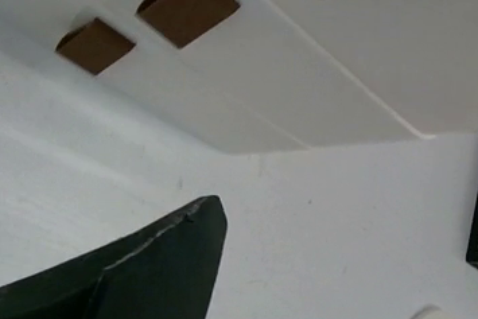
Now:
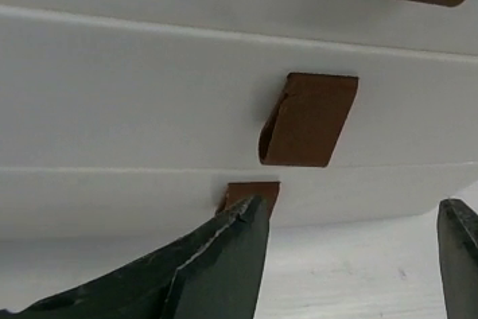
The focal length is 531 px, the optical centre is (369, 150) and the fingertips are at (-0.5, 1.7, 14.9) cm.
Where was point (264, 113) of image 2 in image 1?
out of view
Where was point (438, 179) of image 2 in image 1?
[250, 128]
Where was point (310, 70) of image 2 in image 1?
out of view
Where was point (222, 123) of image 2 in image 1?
out of view
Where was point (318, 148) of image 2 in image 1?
[181, 32]
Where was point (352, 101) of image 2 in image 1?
[224, 17]
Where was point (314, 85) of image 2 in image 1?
out of view
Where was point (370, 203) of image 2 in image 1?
[192, 114]
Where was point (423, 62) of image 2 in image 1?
[285, 28]
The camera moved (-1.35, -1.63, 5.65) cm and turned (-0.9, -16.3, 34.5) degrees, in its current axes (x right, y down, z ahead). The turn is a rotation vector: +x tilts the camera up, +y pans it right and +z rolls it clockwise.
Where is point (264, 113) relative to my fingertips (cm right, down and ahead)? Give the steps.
Match in image 1: out of view, so can't triangulate
Depth: about 15.9 cm
Right of the camera = (x - centre x) * depth / focal length = (264 - 369) * 15.9 / 531 = -3.1 cm
Down from the camera = (y - centre y) * depth / focal length = (113 - 150) * 15.9 / 531 = -1.1 cm
From the fingertips = (right, down, depth) - fingertips = (-3.1, -1.1, 15.9) - (-0.5, 1.7, 14.9) = (-2.6, -2.8, 1.0) cm
Would the fingertips close on that exact spot? no
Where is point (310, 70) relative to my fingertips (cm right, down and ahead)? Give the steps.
Match in image 1: out of view, so can't triangulate
Depth: about 14.2 cm
Right of the camera = (x - centre x) * depth / focal length = (310 - 369) * 14.2 / 531 = -1.6 cm
Down from the camera = (y - centre y) * depth / focal length = (70 - 150) * 14.2 / 531 = -2.1 cm
From the fingertips = (right, down, depth) - fingertips = (-1.6, -2.1, 14.2) - (-0.5, 1.7, 14.9) = (-1.1, -3.8, -0.7) cm
Would the fingertips close on that exact spot? no
